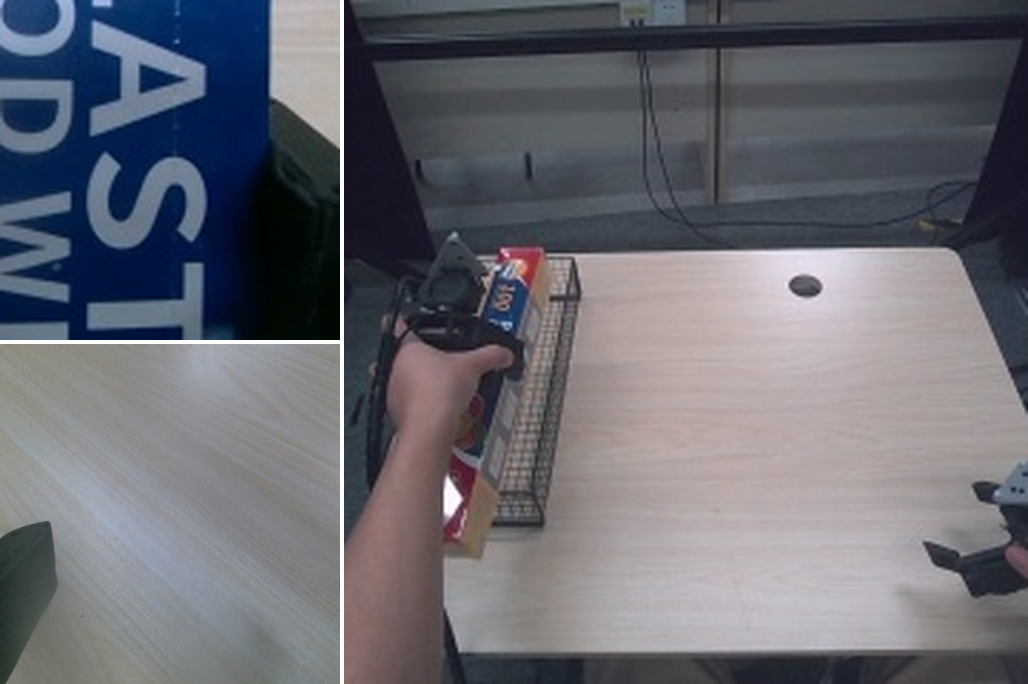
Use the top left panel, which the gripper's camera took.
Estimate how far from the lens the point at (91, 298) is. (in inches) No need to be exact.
The point at (91, 298) sits about 3 in away.
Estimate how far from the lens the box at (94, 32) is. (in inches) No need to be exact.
The box at (94, 32) sits about 3 in away.
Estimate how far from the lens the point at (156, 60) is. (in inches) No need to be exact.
The point at (156, 60) sits about 3 in away.
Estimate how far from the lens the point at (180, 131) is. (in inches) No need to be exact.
The point at (180, 131) sits about 3 in away.
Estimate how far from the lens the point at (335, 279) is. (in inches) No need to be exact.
The point at (335, 279) sits about 3 in away.
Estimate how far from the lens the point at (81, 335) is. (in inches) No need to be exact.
The point at (81, 335) sits about 3 in away.
